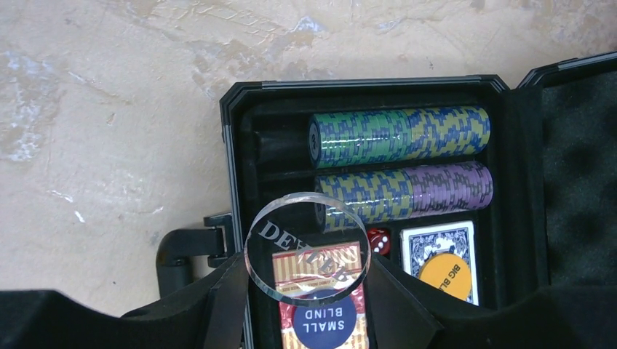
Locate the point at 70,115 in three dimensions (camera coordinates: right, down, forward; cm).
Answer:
(-17.4, -4.5, 22.3)

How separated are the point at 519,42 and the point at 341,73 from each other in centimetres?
18.6

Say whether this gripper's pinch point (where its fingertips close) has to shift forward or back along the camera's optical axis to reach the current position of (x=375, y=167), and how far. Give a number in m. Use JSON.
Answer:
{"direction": "forward", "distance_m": 0.097}

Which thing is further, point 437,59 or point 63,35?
point 437,59

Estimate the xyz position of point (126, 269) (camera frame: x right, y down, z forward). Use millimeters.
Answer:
(-139, 67, 232)

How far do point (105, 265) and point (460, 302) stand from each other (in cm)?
24.4

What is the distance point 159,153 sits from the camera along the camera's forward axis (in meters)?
0.24

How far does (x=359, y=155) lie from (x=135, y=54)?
0.18m

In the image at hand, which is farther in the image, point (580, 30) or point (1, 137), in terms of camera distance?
point (580, 30)

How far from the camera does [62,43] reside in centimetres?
22.1

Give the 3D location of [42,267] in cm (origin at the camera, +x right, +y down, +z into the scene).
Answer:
(-19.2, 6.3, 22.1)

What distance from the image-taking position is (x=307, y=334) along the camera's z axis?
0.756ft

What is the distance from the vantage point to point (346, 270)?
14.1 centimetres

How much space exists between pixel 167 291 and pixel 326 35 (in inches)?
9.17

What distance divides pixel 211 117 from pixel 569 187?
0.28 m

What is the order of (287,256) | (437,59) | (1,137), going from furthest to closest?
(437,59) → (1,137) → (287,256)

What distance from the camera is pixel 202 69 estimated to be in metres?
0.24

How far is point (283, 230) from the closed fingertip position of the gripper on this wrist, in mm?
19

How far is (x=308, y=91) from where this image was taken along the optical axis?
0.21m

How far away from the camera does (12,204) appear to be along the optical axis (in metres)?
0.22

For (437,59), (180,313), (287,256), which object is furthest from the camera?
(437,59)

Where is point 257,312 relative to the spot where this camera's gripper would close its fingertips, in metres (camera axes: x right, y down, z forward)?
(-0.036, 0.053, 0.063)

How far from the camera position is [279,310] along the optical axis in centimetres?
22.8

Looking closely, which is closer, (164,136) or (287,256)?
(287,256)

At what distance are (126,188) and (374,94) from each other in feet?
0.64

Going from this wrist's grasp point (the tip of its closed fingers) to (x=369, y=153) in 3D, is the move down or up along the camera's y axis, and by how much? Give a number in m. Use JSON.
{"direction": "up", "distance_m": 0.054}

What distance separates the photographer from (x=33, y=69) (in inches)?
8.58
